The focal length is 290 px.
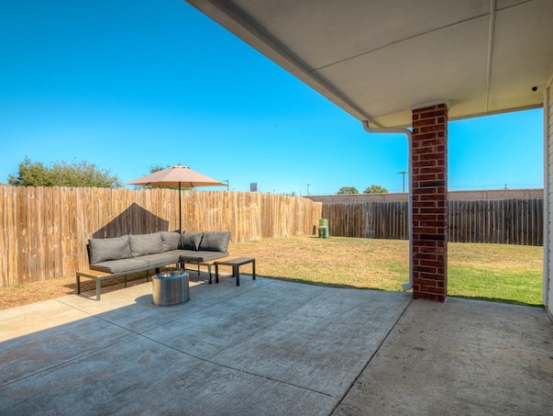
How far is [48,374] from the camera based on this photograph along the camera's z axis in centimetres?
232

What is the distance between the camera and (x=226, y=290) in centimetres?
497

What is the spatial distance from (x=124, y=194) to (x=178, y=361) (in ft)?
20.3

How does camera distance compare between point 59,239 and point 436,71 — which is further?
point 59,239

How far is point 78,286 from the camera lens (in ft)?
15.6

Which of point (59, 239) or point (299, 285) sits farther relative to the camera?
point (59, 239)

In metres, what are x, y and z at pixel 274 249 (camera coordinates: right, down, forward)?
(-0.07, 1.54, 10.67)

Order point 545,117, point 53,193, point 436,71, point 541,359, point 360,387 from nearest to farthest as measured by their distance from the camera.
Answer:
point 360,387 → point 541,359 → point 436,71 → point 545,117 → point 53,193

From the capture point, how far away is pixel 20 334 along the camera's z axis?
313 centimetres

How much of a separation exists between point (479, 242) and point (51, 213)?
47.8 ft

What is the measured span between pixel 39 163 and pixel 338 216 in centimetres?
1697

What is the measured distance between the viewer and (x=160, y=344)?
2.86 meters

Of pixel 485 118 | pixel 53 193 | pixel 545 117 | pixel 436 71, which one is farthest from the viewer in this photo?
pixel 53 193

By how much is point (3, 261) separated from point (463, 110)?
8.55 metres

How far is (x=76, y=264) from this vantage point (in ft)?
21.6

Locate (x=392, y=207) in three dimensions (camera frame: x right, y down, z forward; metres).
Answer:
(5.78, -0.03, 14.44)

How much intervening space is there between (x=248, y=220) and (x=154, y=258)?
23.4 feet

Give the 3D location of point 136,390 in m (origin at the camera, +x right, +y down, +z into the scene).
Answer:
(-1.03, 1.34, 2.09)

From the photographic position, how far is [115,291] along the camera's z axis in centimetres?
500

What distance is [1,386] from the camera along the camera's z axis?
7.04ft

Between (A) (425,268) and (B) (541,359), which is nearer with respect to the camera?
(B) (541,359)

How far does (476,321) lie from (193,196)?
863cm

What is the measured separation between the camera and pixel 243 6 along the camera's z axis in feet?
6.37
